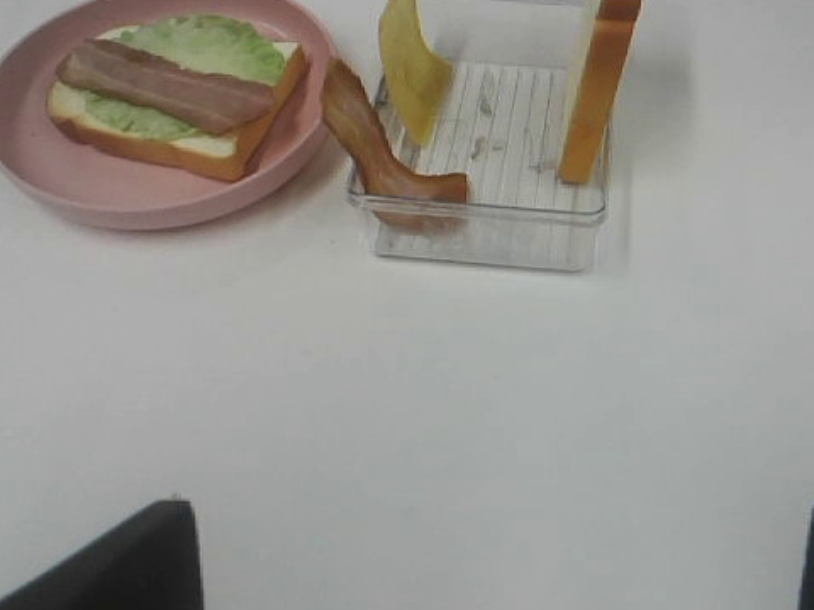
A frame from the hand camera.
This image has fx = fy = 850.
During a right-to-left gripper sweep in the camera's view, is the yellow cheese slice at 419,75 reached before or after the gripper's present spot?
after

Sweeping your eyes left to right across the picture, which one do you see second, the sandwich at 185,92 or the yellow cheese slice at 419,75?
the yellow cheese slice

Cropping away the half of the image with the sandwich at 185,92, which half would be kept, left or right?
right

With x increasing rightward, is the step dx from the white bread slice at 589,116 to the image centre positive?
no

